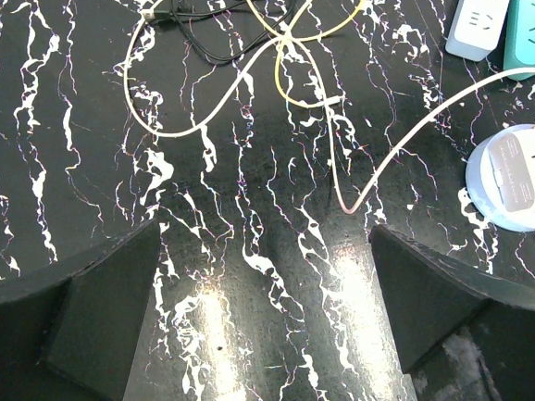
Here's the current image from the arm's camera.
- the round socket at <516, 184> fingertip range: 0.245 m
